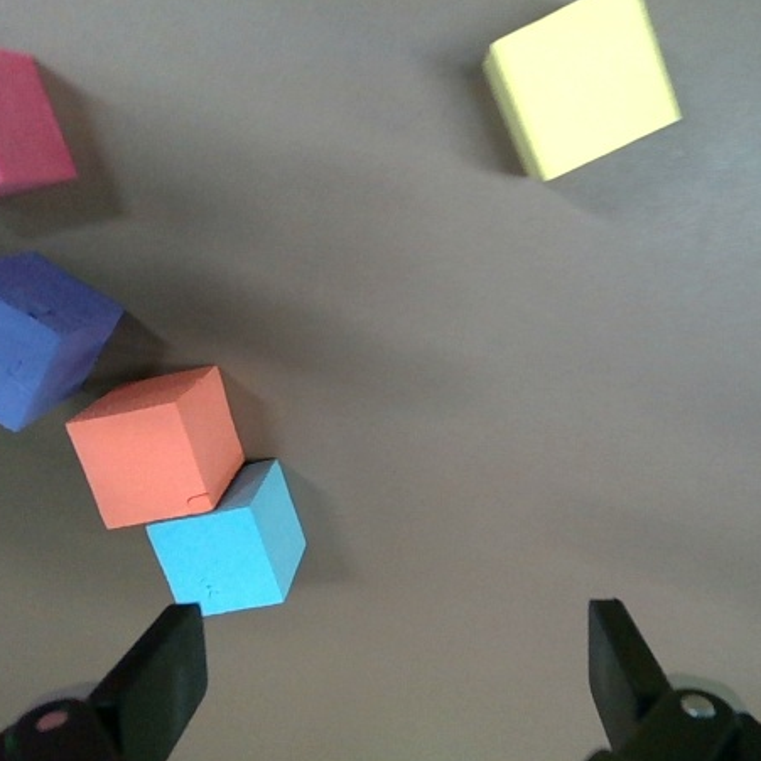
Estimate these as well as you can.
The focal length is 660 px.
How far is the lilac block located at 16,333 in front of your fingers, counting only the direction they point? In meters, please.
0.15 m or so.
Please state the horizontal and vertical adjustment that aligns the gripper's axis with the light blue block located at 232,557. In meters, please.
It's 0.10 m left and 0.06 m down in the gripper's frame.
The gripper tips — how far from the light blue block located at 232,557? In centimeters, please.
I'd put it at 21 cm.
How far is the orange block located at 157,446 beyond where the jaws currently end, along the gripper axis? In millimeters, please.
It's 164 mm.
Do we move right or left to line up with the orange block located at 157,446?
Left, that's it.
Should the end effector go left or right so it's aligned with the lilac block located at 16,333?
That's left.
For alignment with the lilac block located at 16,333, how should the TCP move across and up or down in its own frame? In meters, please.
To line the gripper up with the lilac block located at 16,333 in its own frame, it should move 0.19 m left and 0.06 m up.
